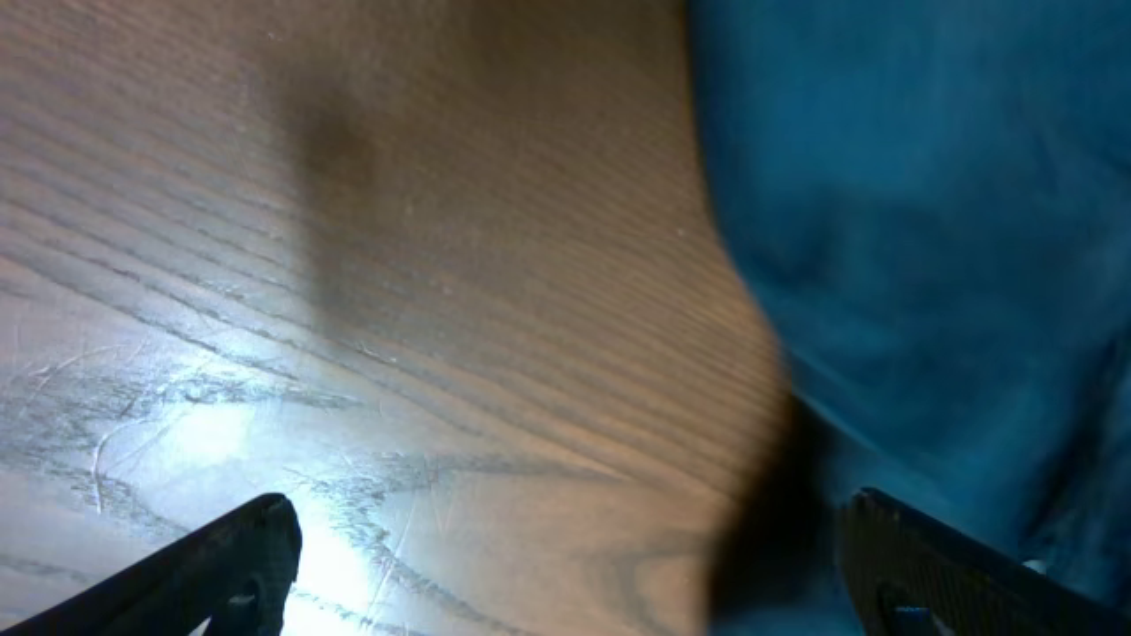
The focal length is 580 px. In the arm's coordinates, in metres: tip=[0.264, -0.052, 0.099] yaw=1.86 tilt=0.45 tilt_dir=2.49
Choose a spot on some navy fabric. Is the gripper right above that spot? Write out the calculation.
Navy fabric: pixel (916, 122)
Going straight down, the gripper lands at: (448, 355)
Offset right in the picture ~ 0.196 m
Offset up in the picture ~ 0.088 m
Picture right, in the arm's axes = (cos(yaw), sin(yaw)) = (cos(1.86), sin(1.86)) = (-0.285, 0.958)
Picture up, in the arm's axes = (-sin(yaw), cos(yaw)) = (-0.958, -0.285)
Move = offset right * picture right + offset up * picture up = 0.196 * (-0.285, 0.958) + 0.088 * (-0.958, -0.285) = (-0.140, 0.163) m
Target = tip + move = (0.264, -0.052) + (-0.140, 0.163) = (0.124, 0.111) m
Distance to move = sqrt((-0.140)**2 + 0.163**2) = 0.215 m
Lined up (within 0.02 m)? 0.215 >= 0.02, so no
